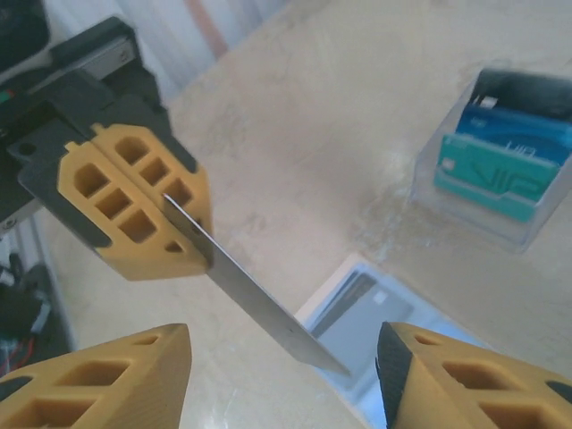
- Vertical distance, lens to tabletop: 29.8 centimeters.
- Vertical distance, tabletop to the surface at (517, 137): 5.2 centimeters.
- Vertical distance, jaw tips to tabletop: 21.0 centimeters.
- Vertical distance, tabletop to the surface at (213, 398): 0.0 centimeters.
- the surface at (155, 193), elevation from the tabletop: 22.3 centimeters.
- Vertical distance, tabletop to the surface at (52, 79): 26.1 centimeters.
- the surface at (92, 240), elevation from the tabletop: 22.9 centimeters.
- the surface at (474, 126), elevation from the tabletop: 5.1 centimeters.
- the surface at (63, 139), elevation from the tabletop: 25.0 centimeters.
